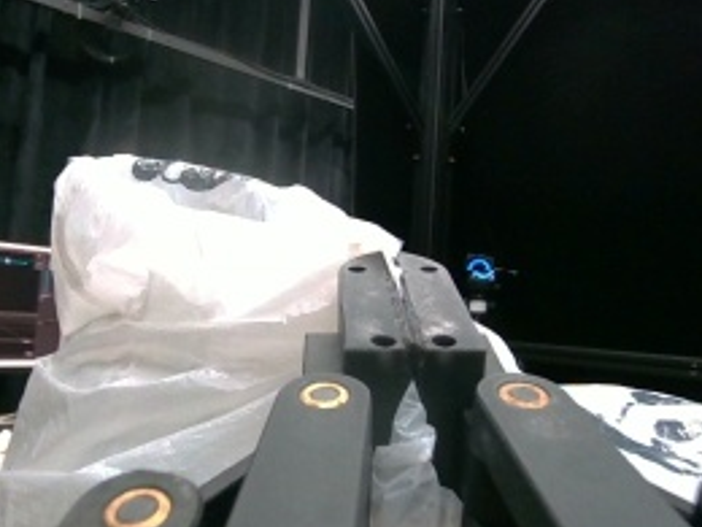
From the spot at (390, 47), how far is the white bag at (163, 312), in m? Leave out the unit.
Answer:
1.45
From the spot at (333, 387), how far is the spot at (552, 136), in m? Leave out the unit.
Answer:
1.42
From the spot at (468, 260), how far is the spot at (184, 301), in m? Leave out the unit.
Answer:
1.44
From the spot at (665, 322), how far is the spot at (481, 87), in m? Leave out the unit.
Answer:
0.72
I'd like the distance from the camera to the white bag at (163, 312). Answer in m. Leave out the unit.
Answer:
0.13
